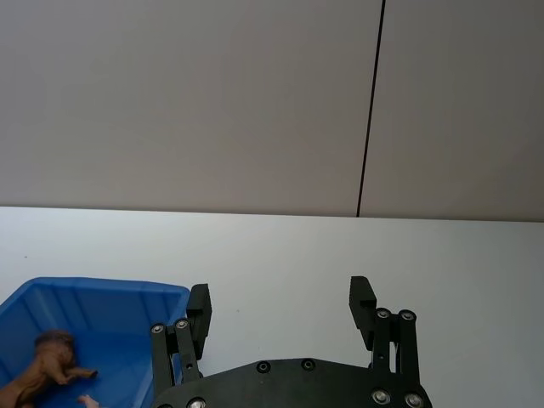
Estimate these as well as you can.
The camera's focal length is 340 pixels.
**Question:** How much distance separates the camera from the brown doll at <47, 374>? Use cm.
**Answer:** About 30.1cm

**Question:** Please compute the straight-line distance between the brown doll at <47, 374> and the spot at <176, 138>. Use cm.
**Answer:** About 35.4cm

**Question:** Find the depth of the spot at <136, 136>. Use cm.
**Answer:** About 54.0cm

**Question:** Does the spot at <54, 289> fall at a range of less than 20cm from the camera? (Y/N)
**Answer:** N

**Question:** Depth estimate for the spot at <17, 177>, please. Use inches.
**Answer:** About 23.5in

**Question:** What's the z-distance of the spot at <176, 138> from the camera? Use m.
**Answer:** About 0.535m

